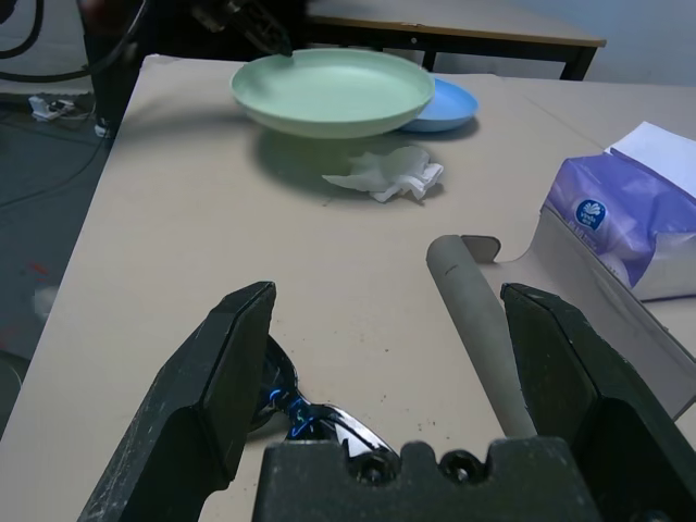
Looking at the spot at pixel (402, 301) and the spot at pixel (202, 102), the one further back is the spot at pixel (202, 102).
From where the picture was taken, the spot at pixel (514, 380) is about 22 centimetres away.
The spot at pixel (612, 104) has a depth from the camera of 74 centimetres.
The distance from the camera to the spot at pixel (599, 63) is 177 centimetres.
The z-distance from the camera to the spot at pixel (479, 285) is 27 centimetres.
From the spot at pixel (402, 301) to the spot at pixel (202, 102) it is 36 centimetres.
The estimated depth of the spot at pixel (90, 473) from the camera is 17 centimetres.
